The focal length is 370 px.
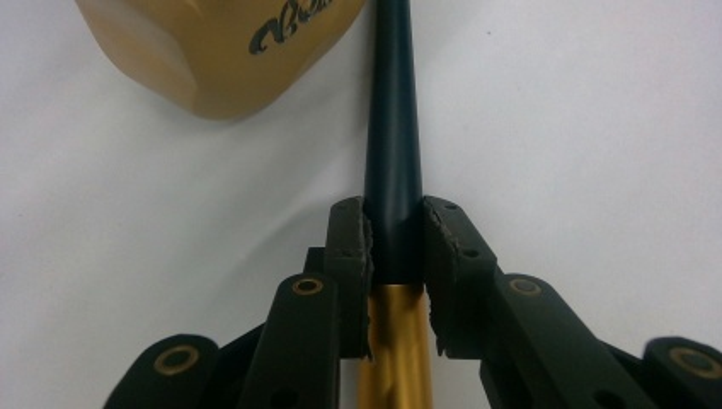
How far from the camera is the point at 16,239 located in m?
0.11

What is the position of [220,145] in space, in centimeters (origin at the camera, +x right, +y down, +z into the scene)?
(-4.4, -1.9, 11.6)

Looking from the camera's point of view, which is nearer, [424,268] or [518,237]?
[424,268]

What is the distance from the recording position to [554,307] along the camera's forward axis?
6.1 centimetres

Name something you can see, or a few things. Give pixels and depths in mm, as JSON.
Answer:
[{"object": "gold ferrule", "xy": [395, 339], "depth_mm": 79}, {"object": "black handle", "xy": [392, 128], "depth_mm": 89}, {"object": "tan container", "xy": [220, 51], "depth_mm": 82}]

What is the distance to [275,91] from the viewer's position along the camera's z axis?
0.354 ft

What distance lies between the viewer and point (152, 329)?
4.34 inches

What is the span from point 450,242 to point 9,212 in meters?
0.13

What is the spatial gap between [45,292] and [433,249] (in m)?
0.12

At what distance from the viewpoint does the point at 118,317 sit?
0.11m

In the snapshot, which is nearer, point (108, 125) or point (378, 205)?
point (378, 205)

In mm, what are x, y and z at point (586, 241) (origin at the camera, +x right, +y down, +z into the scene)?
(69, 11, 113)

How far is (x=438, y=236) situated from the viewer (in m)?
0.08

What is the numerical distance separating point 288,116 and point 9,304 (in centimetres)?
10.1

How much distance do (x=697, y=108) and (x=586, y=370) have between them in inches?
4.62

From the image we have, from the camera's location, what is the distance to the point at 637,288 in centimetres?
11.2

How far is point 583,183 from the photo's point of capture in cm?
11.5
